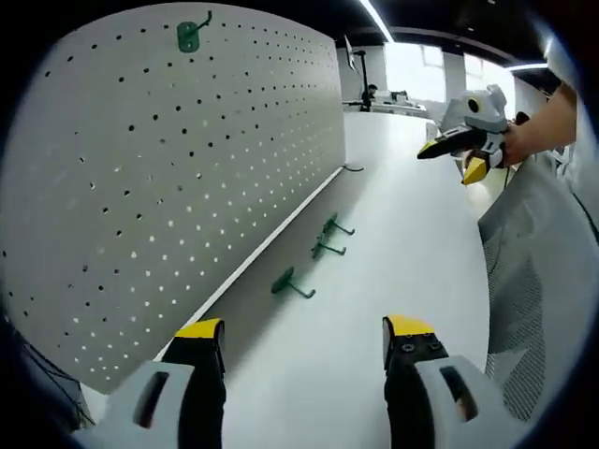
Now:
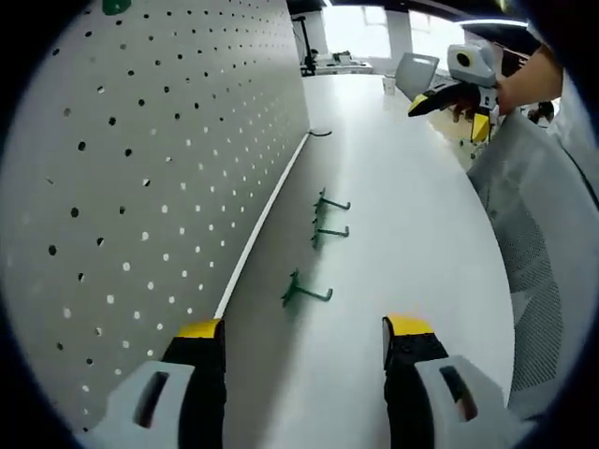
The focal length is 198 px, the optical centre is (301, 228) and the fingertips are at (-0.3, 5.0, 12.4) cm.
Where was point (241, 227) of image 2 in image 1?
[247, 240]
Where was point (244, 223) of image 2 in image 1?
[253, 235]
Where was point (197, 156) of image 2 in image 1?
[223, 175]
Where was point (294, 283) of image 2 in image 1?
[287, 277]
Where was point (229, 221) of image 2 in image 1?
[239, 232]
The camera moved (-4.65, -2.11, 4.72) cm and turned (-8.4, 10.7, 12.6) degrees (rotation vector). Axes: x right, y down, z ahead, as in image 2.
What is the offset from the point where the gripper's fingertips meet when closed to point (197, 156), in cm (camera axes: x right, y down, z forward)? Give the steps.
Same point in image 1: (223, 175)
Lens distortion: too large to triangulate
Depth by eye: about 14.5 cm
Right of the camera: about -9.0 cm
Down from the camera: about -6.2 cm
From the fingertips = (right, down, depth) - fingertips = (-9.0, -6.2, 14.5) - (-0.3, 5.0, 12.4) = (-8.7, -11.2, 2.1) cm
Between the fingers? no
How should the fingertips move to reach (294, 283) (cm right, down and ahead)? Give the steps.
Same point in image 1: (287, 277)
Lens distortion: small
With the camera's turn undone = (287, 277) rotated by (8.4, -10.7, -12.6) degrees = (258, 254)
Disparity in x = 258 - 294 = -36 px
Pixels from centre = 258 - 301 = -43 px
Depth = (focal length * move right - pixels from centre * move ahead) / disparity = (198 * (-4.65) - (-43) * 4.72) / (-36) = (-920.7 - (-202.96)) / (-36) = -717.74 / (-36) = 19.9 cm
Right of the camera: about -0.8 cm
Down from the camera: about 5.7 cm
From the fingertips = (right, down, depth) - fingertips = (-0.8, 5.7, 19.9) - (-0.3, 5.0, 12.4) = (-0.5, 0.7, 7.5) cm
Between the fingers? no
